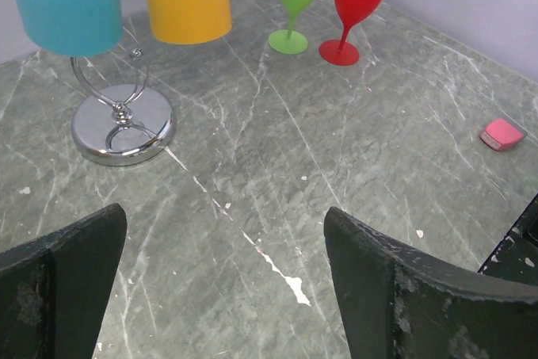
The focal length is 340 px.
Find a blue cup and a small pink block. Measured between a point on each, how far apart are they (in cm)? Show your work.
Blue cup: pixel (69, 6), depth: about 25.8 cm
Small pink block: pixel (501, 136), depth: about 50.4 cm
Difference across the image: about 52.6 cm
Depth difference = 50.4 - 25.8 = 24.6 cm
Straight-line distance = sqrt(difference across the image^2 + depth difference^2) = sqrt(52.6^2 + 24.6^2) = 58.1 cm
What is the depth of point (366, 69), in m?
0.608
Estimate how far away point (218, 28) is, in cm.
33.1
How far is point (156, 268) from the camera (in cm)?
38.5
